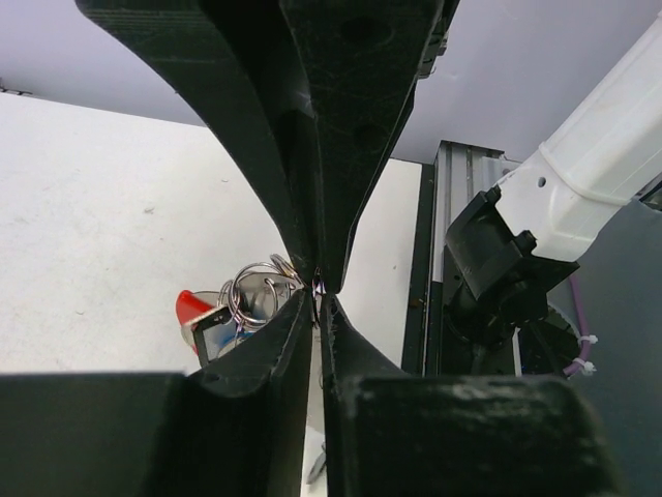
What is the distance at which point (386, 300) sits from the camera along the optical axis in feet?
1.389

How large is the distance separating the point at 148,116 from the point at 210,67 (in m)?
0.687

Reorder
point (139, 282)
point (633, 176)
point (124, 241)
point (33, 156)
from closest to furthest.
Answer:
point (633, 176) < point (139, 282) < point (124, 241) < point (33, 156)

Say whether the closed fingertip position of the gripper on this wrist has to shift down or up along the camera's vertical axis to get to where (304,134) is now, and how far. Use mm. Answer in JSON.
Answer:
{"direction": "up", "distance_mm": 49}

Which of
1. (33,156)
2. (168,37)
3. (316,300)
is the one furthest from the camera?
(33,156)

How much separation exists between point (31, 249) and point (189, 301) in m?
0.377

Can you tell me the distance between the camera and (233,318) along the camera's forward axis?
0.529 ft

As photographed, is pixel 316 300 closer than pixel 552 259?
Yes

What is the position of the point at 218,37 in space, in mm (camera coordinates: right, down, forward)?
(-18, -36, 67)

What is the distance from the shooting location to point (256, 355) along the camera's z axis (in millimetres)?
87

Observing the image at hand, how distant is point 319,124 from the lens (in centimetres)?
8.8

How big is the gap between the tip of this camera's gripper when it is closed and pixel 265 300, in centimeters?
2.3

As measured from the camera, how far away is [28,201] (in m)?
0.486

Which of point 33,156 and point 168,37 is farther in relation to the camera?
point 33,156

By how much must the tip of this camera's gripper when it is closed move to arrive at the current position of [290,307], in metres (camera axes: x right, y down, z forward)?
(-0.007, -0.001, -0.025)

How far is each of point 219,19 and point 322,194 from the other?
0.052m

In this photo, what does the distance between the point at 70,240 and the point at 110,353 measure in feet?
0.528

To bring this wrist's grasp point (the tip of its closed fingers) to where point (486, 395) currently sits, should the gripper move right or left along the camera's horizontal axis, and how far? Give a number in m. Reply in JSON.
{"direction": "right", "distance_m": 0.018}

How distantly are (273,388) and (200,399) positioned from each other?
2.9cm

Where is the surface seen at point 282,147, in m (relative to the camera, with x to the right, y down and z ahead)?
(-0.011, -0.026, 0.101)

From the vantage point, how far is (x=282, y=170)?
0.348 ft

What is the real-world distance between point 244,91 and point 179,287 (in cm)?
37.0

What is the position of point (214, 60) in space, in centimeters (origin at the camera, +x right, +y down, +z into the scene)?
(-2.1, -3.5, 7.4)

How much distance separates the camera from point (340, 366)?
81mm

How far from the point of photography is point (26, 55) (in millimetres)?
640

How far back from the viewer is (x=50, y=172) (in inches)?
20.53

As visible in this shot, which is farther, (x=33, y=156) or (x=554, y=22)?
(x=33, y=156)
